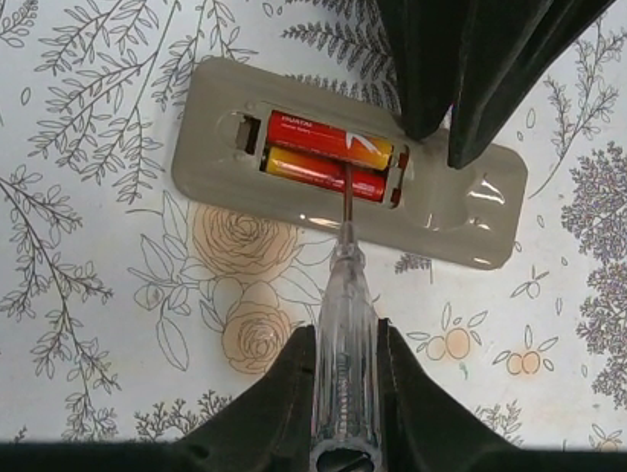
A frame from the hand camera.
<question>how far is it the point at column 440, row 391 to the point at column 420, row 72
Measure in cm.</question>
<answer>12 centimetres</answer>
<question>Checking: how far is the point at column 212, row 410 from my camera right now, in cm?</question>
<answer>22 centimetres</answer>
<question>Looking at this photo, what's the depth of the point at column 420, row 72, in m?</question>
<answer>0.19 metres</answer>
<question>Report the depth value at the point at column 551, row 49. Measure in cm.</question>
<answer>18 centimetres</answer>
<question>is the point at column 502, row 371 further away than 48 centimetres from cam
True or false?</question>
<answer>false</answer>
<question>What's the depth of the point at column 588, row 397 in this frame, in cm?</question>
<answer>26 centimetres</answer>
